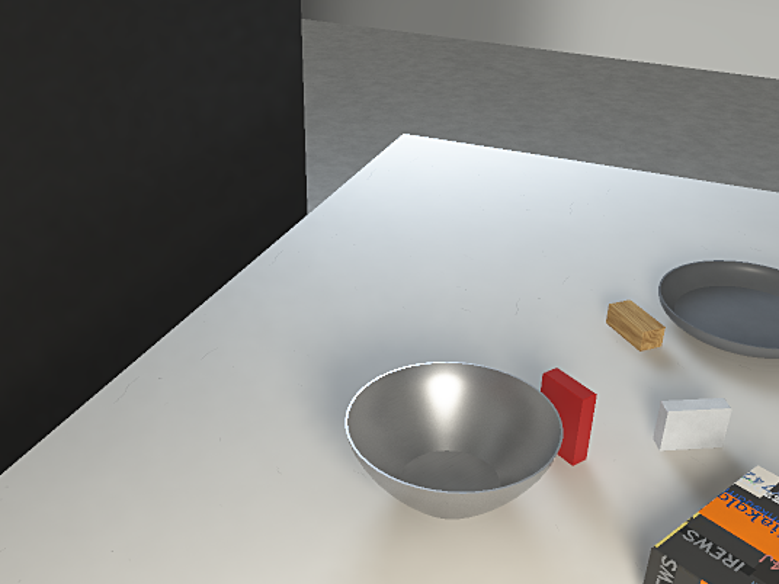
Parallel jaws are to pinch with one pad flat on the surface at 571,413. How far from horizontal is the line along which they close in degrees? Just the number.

0

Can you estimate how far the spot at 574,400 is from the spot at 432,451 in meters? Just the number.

0.12

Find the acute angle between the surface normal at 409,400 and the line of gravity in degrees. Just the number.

57

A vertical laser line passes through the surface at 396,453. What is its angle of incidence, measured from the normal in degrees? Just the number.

47

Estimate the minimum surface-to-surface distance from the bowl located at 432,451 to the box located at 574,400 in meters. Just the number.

0.02

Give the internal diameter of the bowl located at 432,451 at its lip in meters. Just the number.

0.16

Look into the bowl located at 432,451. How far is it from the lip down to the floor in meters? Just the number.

0.06

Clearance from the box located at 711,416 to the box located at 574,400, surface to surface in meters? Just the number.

0.07

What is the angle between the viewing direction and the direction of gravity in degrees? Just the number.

61

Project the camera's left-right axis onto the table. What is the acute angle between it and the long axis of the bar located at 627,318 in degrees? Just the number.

68

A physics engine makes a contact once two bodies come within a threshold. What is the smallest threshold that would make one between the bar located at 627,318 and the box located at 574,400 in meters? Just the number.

0.17

